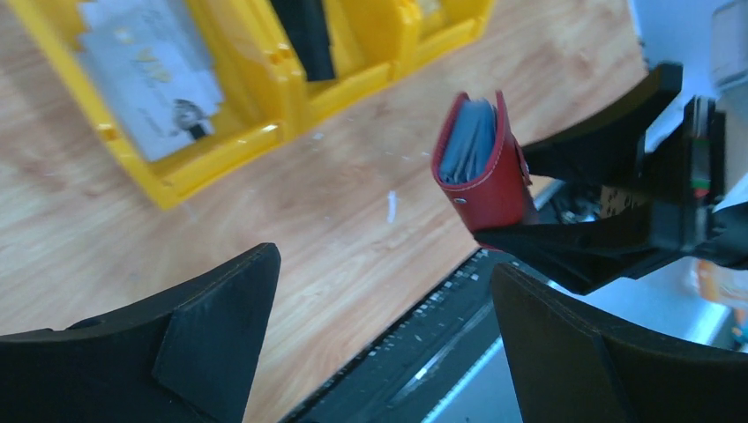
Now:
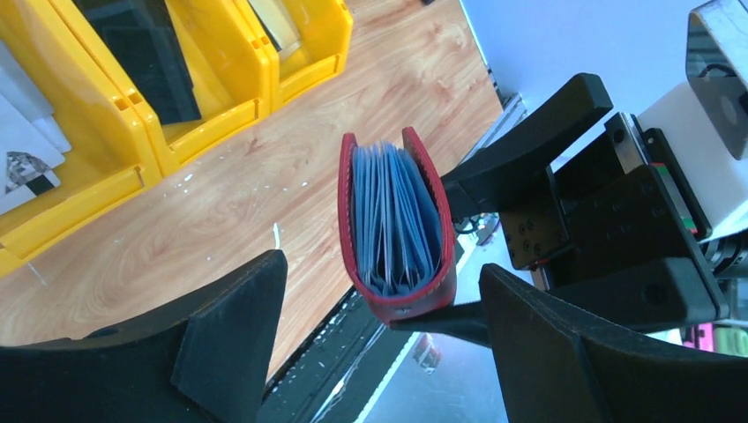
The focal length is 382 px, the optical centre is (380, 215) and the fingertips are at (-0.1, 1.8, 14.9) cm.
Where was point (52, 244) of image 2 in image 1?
[203, 187]
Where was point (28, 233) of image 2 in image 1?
[186, 174]
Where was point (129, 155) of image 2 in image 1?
[272, 110]
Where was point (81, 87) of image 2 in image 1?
[240, 42]
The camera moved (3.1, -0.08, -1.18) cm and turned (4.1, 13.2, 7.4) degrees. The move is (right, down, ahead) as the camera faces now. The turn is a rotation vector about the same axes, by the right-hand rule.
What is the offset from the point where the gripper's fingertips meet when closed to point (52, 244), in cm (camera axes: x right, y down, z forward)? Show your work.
Same point in image 1: (203, 187)
Lens distortion: small, but the parallax is too slight for a reliable depth
Depth by eye ~ 26.1 cm
Right of the camera ~ -22.8 cm
Down from the camera ~ 2.0 cm
Offset = (right, down, depth) - fingertips = (-22.8, 2.0, 26.1) - (-0.1, 1.8, 14.9) = (-22.7, 0.2, 11.2) cm
Between the fingers? no
